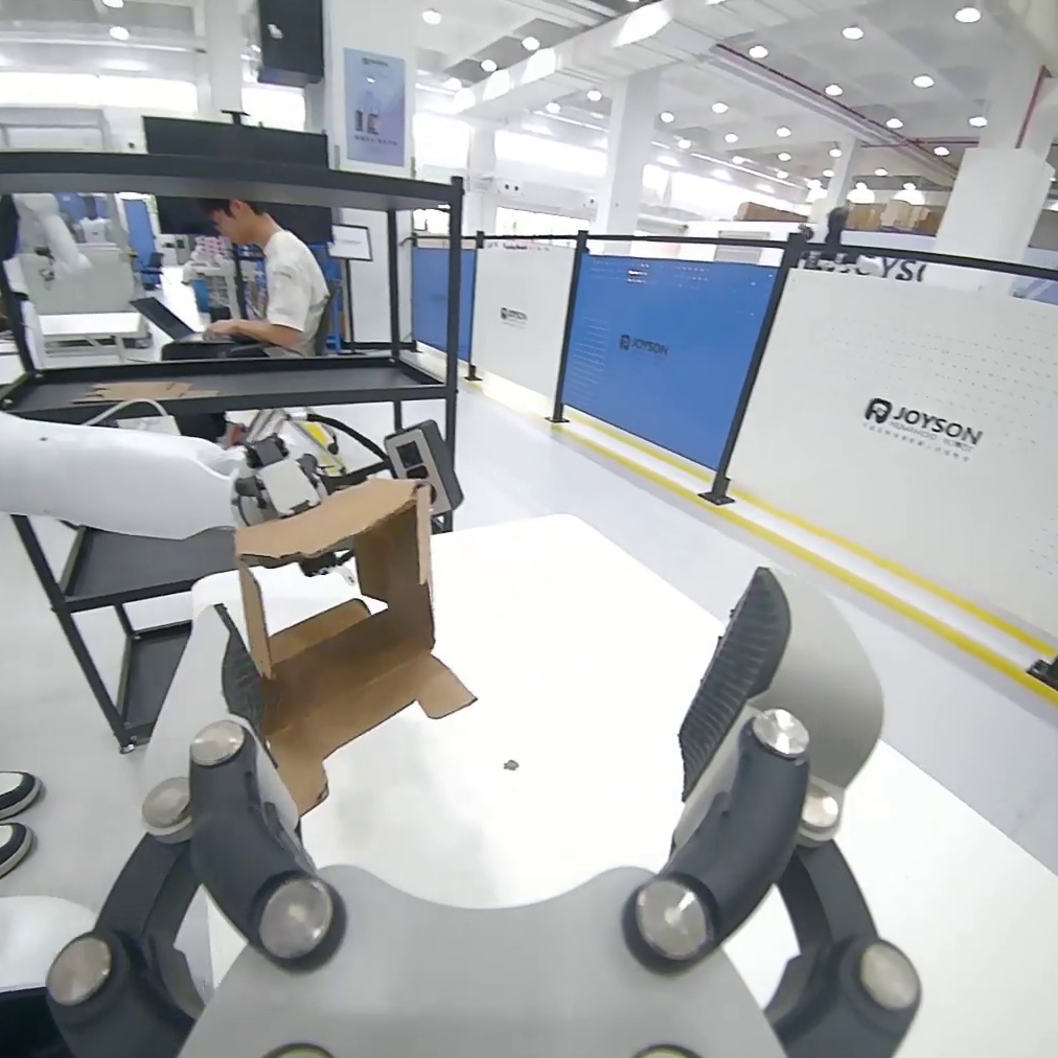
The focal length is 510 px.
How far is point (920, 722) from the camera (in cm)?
131.4
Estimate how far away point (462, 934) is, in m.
0.05
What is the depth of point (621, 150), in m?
3.88
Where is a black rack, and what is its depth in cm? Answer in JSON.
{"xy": [110, 569], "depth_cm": 96.6}
